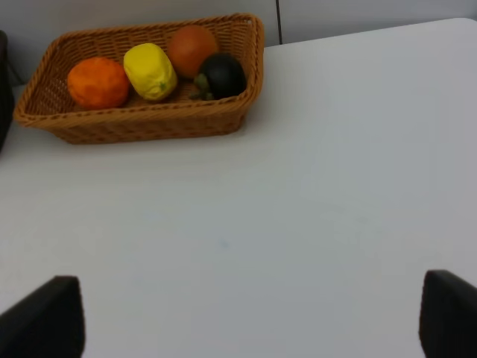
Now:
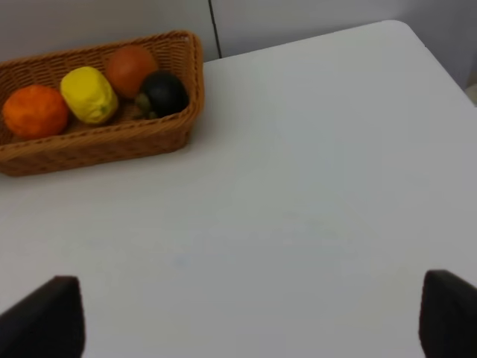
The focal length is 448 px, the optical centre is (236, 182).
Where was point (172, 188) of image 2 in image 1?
[222, 170]
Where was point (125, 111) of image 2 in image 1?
[183, 90]
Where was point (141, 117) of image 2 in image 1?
[198, 97]
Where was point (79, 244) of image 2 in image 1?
[129, 215]
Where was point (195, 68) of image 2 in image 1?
[256, 52]
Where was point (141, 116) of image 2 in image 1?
[198, 96]
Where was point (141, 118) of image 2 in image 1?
[199, 98]
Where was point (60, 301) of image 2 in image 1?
on the gripper
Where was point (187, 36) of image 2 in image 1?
[250, 19]
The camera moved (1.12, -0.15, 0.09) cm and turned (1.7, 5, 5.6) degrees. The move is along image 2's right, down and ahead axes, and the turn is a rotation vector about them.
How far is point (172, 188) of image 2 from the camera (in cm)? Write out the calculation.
Same point in image 1: (222, 170)
Lens distortion: small
With the camera's turn undone = (222, 170) rotated by (-1.7, -5, -5.6) degrees = (182, 187)
Shift in x = 182 − 172 = 10 px
Pixels from centre = 182 − 236 = -54 px
Depth = (focal length × move right − pixels from centre × move ahead) / shift = (448 × 1.12 − (-54) × 0.09) / 10 = (501.76 − (-4.86)) / 10 = 506.62 / 10 = 50.7 cm
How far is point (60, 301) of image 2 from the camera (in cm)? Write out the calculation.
Same point in image 1: it moves with the camera, so can't triangulate
Depth ≈ 10.6 cm
